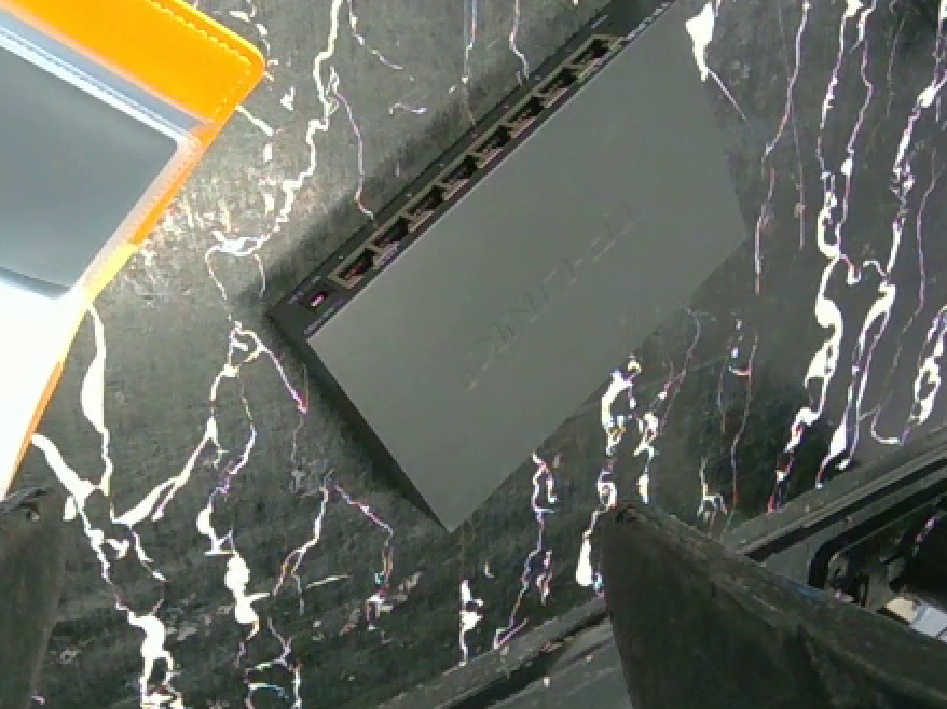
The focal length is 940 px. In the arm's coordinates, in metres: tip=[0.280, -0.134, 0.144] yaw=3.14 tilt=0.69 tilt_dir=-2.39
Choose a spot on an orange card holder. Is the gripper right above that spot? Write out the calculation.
Orange card holder: pixel (20, 3)
Going straight down, the gripper lands at: (93, 304)
Gap right in the image ≈ -0.016 m
Gap up in the image ≈ 0.073 m
Image right, in the arm's axes = (cos(yaw), sin(yaw)) = (cos(3.14), sin(3.14)) = (-1.000, 0.002)
Image up, in the arm's axes = (-sin(yaw), cos(yaw)) = (-0.002, -1.000)
Move = gap right * image right + gap up * image up = -0.016 * (-1.000, 0.002) + 0.073 * (-0.002, -1.000) = (0.016, -0.073) m
Goal = tip + move = (0.280, -0.134) + (0.016, -0.073) = (0.296, -0.207) m
Distance to move = sqrt(0.016^2 + (-0.073)^2) = 0.075 m
Lined up (within 0.02 m)? 0.075 >= 0.02, so no
